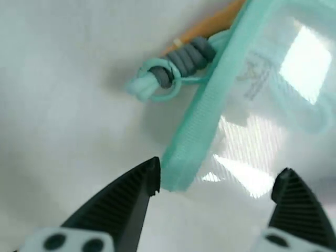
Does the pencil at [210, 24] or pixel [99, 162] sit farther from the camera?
pixel [99, 162]

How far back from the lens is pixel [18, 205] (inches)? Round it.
9in

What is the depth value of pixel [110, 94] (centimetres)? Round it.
18cm

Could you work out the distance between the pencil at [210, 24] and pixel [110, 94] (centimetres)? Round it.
9cm

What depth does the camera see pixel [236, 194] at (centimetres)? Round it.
20cm

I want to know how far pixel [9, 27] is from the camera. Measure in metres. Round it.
0.17m

